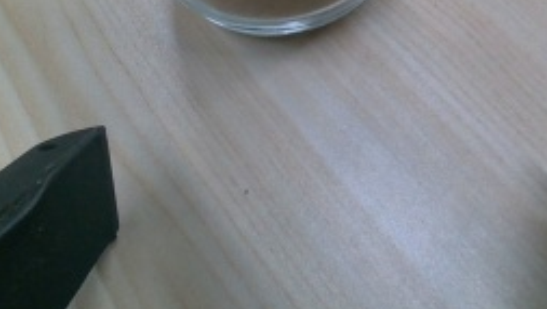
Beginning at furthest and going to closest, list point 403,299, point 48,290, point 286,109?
point 286,109
point 403,299
point 48,290

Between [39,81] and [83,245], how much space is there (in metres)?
0.086

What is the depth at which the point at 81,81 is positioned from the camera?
0.151 meters

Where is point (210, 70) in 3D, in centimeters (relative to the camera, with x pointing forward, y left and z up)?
(15.2, 2.0, 2.7)

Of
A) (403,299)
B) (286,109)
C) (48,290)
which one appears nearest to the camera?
(48,290)

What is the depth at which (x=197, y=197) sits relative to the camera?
0.444 ft

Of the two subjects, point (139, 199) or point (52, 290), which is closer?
point (52, 290)

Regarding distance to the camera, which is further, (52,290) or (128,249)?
(128,249)

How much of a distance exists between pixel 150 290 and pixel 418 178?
7.9cm

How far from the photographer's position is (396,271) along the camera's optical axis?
0.413ft

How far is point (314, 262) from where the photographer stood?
12.7 centimetres

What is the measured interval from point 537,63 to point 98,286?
150 millimetres

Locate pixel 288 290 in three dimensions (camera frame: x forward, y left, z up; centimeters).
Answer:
(12.5, -0.4, -3.5)

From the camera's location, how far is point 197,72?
152 mm

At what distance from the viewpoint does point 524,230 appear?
0.130m

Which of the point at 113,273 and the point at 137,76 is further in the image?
the point at 137,76

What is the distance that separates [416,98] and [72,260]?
0.108 metres

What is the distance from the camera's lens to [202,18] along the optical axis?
6.34 inches

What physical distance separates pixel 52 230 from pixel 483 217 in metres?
0.109

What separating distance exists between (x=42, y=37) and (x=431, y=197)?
135 mm

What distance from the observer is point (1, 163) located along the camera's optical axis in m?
0.140

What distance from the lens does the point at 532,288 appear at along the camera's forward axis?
0.123m

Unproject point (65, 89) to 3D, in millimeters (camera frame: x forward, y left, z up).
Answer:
(150, 65, 21)
